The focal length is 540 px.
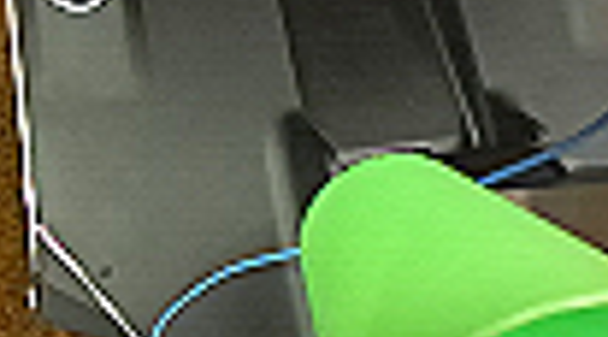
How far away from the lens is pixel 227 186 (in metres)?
0.41

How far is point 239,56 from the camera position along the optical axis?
44.1cm

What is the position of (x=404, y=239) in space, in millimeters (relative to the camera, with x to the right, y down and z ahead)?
(25, 18, 142)

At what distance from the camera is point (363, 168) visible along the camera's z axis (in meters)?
0.20

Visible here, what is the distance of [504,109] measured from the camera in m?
0.53

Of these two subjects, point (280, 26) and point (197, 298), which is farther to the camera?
point (280, 26)

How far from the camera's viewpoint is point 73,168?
37.7 centimetres

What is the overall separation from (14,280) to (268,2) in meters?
0.45

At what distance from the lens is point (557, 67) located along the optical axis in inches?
22.55

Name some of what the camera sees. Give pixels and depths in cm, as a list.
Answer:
- bright green bowl (486, 298): 11.0 cm

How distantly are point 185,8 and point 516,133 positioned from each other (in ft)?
1.06

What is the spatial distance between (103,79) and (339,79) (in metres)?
0.21

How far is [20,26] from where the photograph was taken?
1.261 feet

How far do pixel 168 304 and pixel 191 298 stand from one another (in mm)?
17

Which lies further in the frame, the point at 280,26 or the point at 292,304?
the point at 280,26

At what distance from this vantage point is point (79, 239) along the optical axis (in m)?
0.37

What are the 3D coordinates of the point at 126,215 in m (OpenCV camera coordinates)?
(-0.130, 0.035, 0.380)
